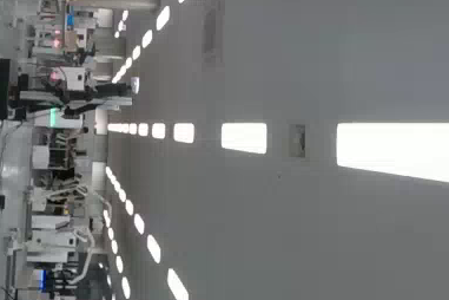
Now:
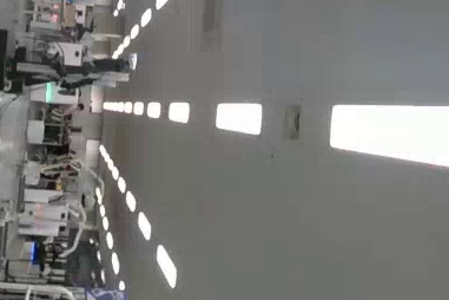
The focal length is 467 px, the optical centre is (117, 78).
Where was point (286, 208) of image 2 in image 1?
[296, 228]
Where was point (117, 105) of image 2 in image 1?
[121, 127]
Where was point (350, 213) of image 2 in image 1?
[361, 232]
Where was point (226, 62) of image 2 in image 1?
[229, 81]
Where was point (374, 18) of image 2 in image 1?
[373, 35]
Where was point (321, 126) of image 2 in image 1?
[327, 145]
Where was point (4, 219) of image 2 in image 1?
[11, 247]
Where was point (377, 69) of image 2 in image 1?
[380, 85]
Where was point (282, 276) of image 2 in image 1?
[295, 299]
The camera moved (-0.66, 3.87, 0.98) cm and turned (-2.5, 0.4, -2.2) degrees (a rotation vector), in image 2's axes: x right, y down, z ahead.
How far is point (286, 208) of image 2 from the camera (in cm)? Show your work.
Match in image 1: (296, 228)
Lens distortion: small
Corrected for the turn = (296, 228) rotated by (2.5, -0.4, 2.2) degrees = (285, 212)
Disparity in y = 212 - 208 = 4 px, too small to triangulate
Depth ~ 354.3 cm
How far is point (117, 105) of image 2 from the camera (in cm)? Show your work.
Match in image 1: (121, 127)
Lens distortion: small
Corrected for the turn = (121, 127) rotated by (2.5, -0.4, 2.2) degrees = (116, 107)
Disparity in y = 107 - 105 = 2 px, too small to triangulate
Depth ~ 963.5 cm
